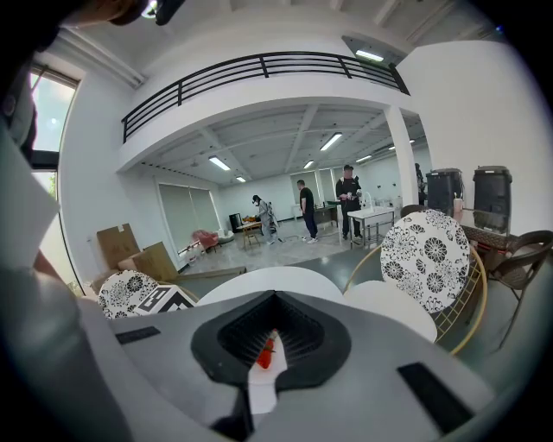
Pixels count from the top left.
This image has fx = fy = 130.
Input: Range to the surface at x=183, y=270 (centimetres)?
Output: 293 cm
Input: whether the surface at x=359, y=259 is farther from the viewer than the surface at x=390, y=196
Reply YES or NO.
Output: NO
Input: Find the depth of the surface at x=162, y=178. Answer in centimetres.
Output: 264 cm
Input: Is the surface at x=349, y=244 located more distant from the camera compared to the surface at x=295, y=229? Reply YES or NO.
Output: NO
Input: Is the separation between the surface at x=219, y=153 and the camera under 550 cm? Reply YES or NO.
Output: YES
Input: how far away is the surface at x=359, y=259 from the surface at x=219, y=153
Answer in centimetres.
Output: 364 cm
